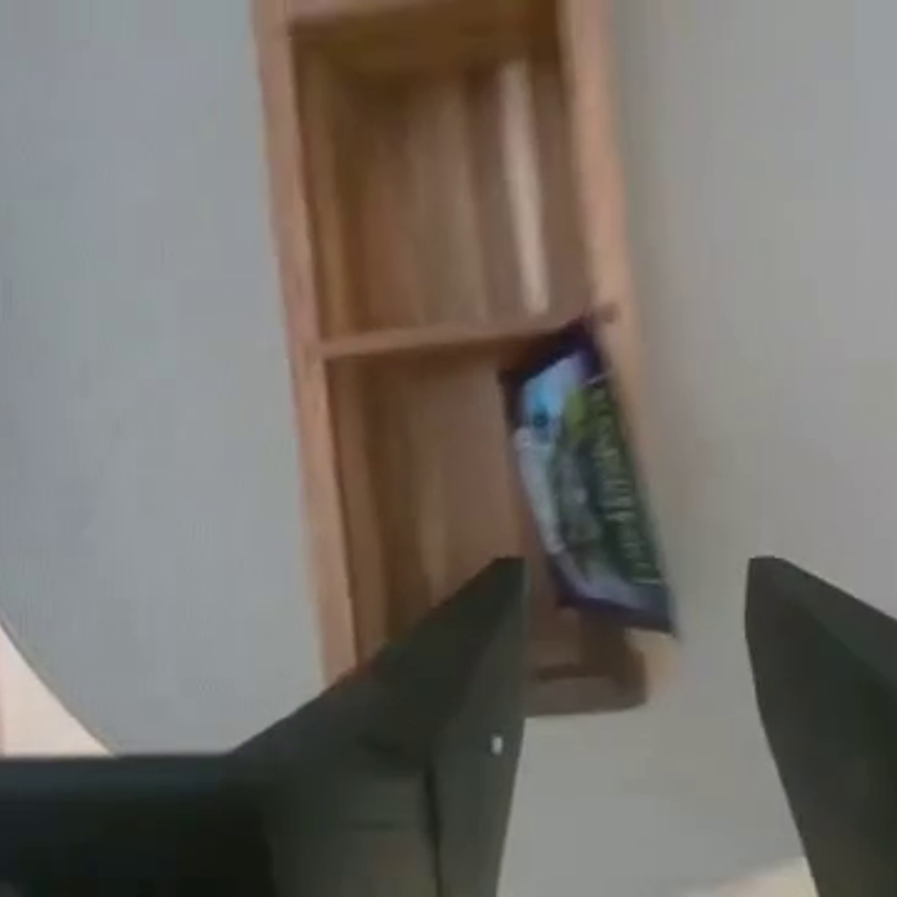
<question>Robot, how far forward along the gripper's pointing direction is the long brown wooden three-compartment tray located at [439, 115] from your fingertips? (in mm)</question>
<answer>143 mm</answer>
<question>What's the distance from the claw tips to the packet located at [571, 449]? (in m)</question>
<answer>0.069 m</answer>
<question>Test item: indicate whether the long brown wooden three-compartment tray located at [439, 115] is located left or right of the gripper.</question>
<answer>left</answer>
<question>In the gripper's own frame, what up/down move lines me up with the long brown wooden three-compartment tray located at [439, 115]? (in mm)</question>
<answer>65 mm up</answer>
